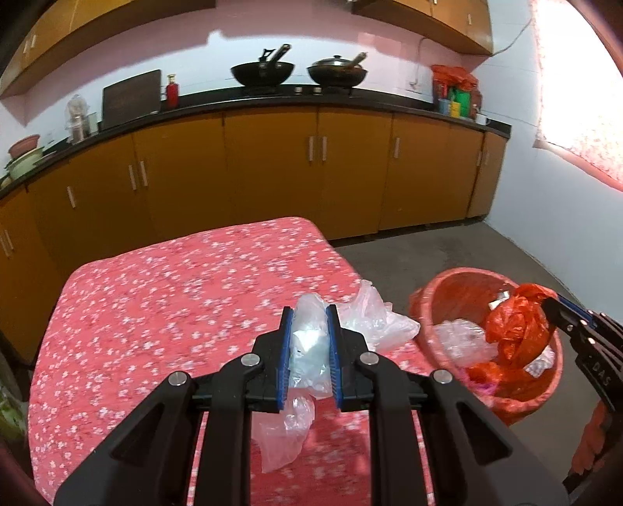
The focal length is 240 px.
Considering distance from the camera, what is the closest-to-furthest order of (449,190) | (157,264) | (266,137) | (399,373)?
1. (399,373)
2. (157,264)
3. (266,137)
4. (449,190)

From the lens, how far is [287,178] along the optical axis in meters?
0.990

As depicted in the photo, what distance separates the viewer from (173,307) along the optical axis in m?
0.287

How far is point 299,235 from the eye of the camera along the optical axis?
0.440 metres

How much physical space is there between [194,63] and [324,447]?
1652mm

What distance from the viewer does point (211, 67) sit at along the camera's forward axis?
993 millimetres

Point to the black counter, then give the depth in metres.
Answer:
(272,101), 0.777 metres

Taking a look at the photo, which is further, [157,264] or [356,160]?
[356,160]

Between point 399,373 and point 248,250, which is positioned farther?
point 248,250

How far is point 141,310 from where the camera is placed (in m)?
0.276

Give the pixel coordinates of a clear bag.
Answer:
(308, 335)

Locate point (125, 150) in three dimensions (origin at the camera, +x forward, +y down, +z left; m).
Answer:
(0.675, -0.412, 0.742)

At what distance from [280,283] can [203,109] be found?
77.7 cm

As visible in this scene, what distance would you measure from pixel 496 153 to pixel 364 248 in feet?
4.176

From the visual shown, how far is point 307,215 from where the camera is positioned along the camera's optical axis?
44.24 inches

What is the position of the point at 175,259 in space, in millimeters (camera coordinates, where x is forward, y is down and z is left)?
(373, 10, 237)

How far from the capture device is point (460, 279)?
1.198ft

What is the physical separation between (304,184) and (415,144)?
627 mm

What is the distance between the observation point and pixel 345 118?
90.7cm
